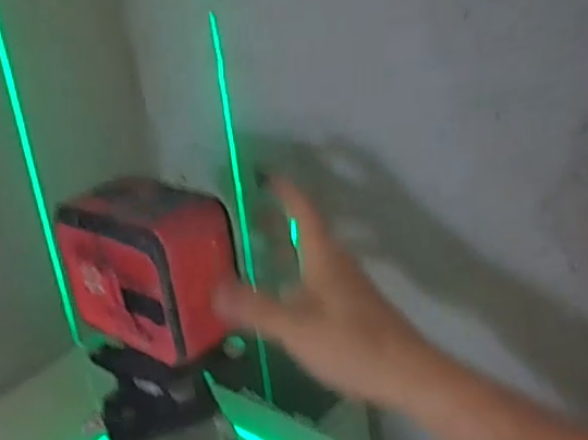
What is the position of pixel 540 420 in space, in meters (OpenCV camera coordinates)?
(0.132, 0.108, 0.337)

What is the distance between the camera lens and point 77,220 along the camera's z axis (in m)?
0.399

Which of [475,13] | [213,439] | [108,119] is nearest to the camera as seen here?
[475,13]

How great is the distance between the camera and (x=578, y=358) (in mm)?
418

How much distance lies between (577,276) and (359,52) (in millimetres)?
211

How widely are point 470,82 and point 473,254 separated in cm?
12.2

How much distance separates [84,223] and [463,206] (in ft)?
0.846

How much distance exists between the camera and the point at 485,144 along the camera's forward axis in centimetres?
41.0

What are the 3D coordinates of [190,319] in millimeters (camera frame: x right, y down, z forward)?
(-66, 63, 389)

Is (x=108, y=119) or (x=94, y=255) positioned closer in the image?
(x=94, y=255)

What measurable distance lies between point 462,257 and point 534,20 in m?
0.170

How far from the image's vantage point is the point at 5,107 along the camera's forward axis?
0.531 m

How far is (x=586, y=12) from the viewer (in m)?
0.338

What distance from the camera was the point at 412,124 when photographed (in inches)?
17.15

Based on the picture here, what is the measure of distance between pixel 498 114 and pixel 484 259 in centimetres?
10.5

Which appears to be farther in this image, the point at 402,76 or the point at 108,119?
the point at 108,119

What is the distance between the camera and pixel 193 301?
1.268ft

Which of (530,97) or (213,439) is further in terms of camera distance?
(213,439)

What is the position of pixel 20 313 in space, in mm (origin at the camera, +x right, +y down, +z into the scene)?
(-251, 85, 560)

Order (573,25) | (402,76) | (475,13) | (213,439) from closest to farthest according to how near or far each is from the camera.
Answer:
(573,25), (475,13), (402,76), (213,439)

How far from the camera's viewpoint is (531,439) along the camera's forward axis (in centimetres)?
33.8

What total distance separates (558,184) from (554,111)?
47 millimetres

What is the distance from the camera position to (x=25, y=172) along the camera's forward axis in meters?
0.553
